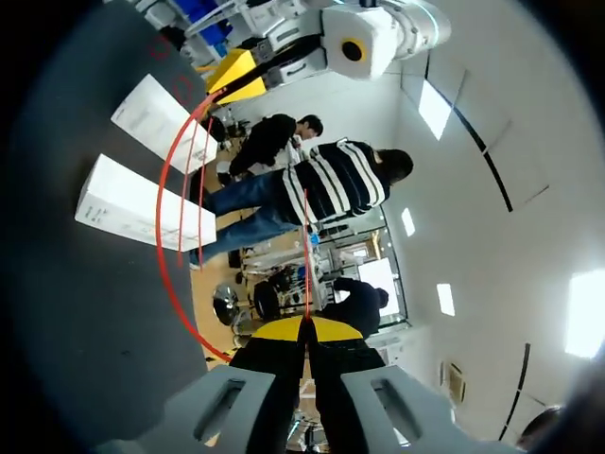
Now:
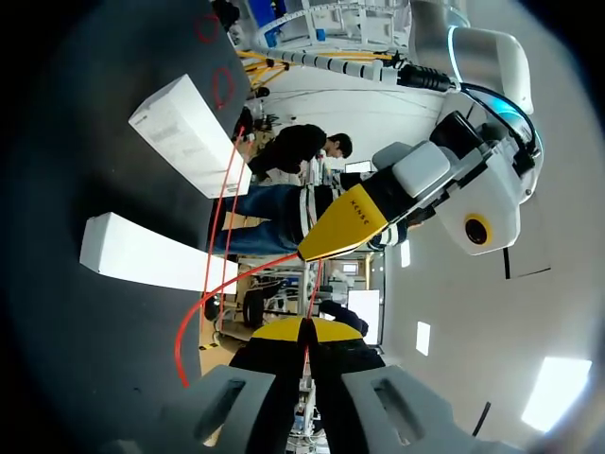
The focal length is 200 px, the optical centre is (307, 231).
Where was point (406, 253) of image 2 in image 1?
[409, 221]
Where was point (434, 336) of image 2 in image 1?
[456, 294]
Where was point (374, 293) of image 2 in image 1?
[384, 262]
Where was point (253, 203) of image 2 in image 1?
[239, 195]
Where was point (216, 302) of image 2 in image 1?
[228, 305]
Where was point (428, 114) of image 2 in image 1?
[392, 79]
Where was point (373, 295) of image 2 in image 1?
[384, 264]
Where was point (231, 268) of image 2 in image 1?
[206, 216]
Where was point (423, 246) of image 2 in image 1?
[422, 208]
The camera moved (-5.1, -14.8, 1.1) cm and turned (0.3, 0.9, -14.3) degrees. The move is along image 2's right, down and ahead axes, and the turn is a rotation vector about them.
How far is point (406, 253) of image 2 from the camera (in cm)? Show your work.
In image 1: (409, 221)
Lens distortion: too large to triangulate
Depth by eye ≈ 410.1 cm
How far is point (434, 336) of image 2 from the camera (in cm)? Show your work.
In image 1: (456, 294)
Lens distortion: too large to triangulate
Depth by eye ≈ 233.9 cm
